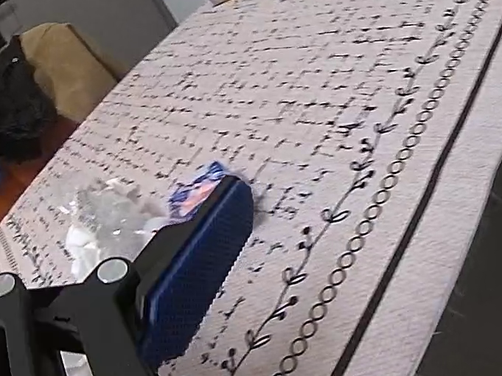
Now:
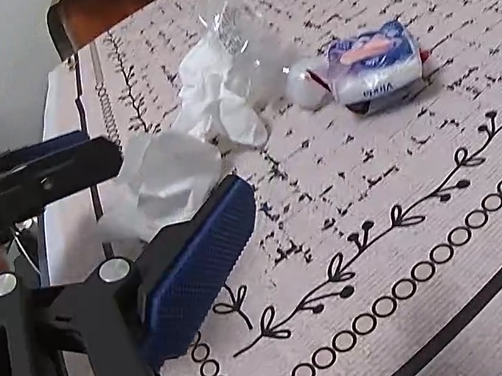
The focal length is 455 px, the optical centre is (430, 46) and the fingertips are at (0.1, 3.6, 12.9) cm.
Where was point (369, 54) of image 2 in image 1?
[201, 200]
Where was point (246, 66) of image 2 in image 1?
[108, 238]
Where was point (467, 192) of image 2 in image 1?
[297, 307]
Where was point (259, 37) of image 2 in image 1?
[114, 206]
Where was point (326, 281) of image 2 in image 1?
out of view
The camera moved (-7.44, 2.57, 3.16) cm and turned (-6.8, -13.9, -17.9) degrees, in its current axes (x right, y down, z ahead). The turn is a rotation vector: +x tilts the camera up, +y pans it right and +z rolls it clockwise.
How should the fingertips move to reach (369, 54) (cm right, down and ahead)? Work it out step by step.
Match in image 1: (201, 200)
Lens distortion: too large to triangulate
Estimated depth ≈ 29.4 cm
Right of the camera = (x - centre x) × depth / focal length = (369 - 430) × 29.4 / 455 = -3.9 cm
Down from the camera = (y - centre y) × depth / focal length = (54 - 46) × 29.4 / 455 = 0.5 cm
Offset = (right, down, depth) - fingertips = (-3.9, 0.5, 29.4) - (0.1, 3.6, 12.9) = (-4.0, -3.1, 16.5) cm
Would the fingertips close on that exact spot? no
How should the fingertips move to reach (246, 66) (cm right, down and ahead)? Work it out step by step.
Match in image 1: (108, 238)
Lens distortion: too large to triangulate
Estimated depth ≈ 27.7 cm
Right of the camera ≈ -11.9 cm
Down from the camera ≈ 1.3 cm
Offset = (right, down, depth) - fingertips = (-11.9, 1.3, 27.7) - (0.1, 3.6, 12.9) = (-12.0, -2.3, 14.8) cm
Would the fingertips close on that exact spot? no
